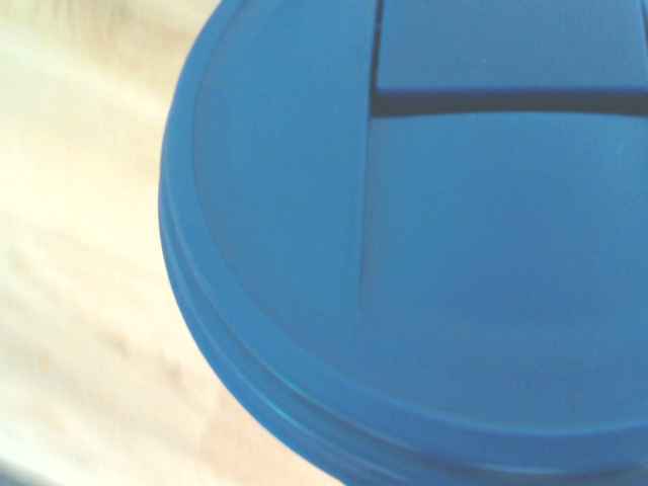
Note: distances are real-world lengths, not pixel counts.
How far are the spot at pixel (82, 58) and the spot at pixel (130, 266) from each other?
151 mm
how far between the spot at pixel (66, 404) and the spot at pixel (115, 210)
134 mm
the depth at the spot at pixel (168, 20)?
429 mm
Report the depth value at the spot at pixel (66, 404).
413 mm
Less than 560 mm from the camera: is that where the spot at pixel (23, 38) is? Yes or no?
yes
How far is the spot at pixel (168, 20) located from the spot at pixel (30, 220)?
167 mm
